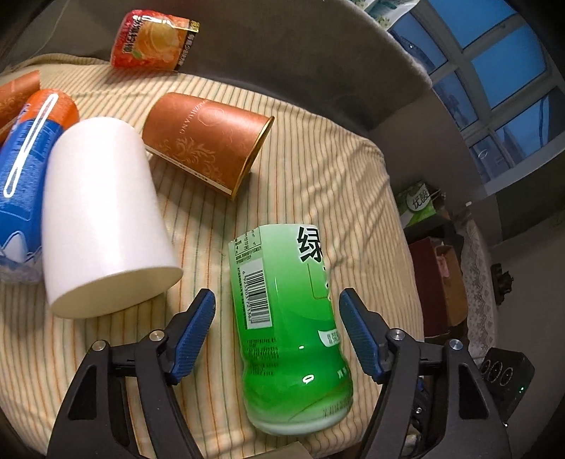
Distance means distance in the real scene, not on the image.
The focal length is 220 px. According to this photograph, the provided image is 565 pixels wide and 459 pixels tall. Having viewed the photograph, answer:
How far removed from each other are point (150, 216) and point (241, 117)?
8.5cm

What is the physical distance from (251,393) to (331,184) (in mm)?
225

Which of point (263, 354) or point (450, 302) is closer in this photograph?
point (263, 354)

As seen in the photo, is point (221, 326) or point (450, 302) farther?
point (450, 302)

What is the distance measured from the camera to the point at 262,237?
0.112 m

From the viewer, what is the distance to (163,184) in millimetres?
148

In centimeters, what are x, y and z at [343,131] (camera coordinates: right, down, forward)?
(10.0, -16.0, 29.9)

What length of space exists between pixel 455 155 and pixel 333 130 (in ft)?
1.432

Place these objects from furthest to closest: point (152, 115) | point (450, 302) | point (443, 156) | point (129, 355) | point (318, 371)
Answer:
point (450, 302)
point (443, 156)
point (152, 115)
point (318, 371)
point (129, 355)

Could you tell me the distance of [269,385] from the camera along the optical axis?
0.283 ft

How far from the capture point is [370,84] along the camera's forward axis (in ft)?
0.932

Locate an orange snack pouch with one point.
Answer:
(155,39)

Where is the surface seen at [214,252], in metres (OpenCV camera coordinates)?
(-0.045, 0.012, 0.150)

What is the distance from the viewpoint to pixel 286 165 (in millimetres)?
222

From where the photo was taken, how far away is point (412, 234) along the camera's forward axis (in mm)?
632

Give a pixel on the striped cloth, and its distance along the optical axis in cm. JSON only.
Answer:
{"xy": [300, 170], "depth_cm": 23.1}

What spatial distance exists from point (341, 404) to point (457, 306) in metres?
0.754

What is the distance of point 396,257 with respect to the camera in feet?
0.865

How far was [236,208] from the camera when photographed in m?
0.174

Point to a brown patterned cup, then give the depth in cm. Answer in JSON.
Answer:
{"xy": [208, 141], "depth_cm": 11.9}

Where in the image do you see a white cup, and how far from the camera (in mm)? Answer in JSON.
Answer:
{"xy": [102, 215], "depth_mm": 61}
